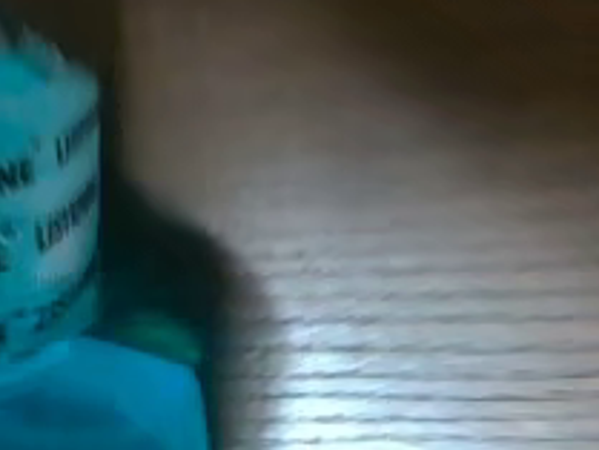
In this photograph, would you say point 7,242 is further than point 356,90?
No

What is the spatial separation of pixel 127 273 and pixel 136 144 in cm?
2.0

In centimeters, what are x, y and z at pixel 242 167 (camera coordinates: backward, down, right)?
(-13.1, -0.8, -0.8)

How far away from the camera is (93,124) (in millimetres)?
117

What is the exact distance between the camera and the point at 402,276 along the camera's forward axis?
0.433ft

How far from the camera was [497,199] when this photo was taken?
0.419 ft

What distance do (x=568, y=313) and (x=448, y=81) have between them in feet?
0.12

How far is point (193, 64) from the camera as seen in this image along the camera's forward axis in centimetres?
12.8

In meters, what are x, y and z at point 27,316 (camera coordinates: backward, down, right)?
(-0.107, 0.011, -0.032)

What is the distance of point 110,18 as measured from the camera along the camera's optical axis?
12.8cm

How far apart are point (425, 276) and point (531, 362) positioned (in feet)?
0.06

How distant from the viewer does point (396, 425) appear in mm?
138

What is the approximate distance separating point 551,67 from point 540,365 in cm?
4.1

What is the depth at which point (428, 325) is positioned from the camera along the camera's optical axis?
133 mm

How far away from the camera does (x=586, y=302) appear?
0.13 meters

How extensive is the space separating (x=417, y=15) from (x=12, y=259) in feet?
0.20

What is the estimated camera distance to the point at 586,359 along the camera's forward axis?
13.2 cm

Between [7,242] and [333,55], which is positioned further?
[333,55]

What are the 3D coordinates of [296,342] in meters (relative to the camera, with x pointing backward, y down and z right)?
(-0.136, 0.017, -0.001)

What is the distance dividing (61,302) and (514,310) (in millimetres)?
62
